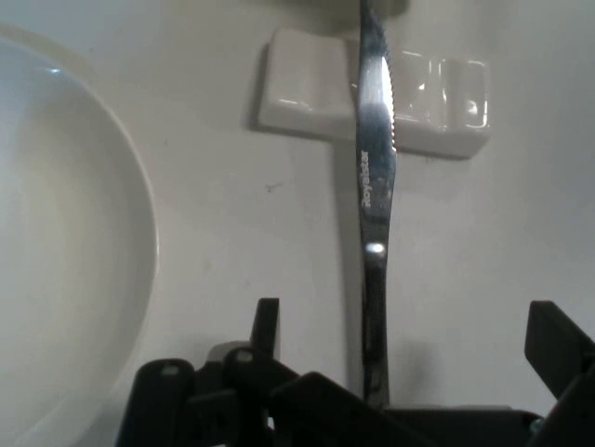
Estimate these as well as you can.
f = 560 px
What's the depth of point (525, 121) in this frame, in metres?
0.276 metres.
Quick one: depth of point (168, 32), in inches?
10.4 inches.
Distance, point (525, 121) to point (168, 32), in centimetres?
17.6 centimetres.
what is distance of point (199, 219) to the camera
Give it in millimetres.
246 millimetres.
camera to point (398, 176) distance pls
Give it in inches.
10.3 inches.
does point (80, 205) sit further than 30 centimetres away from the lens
Nope.
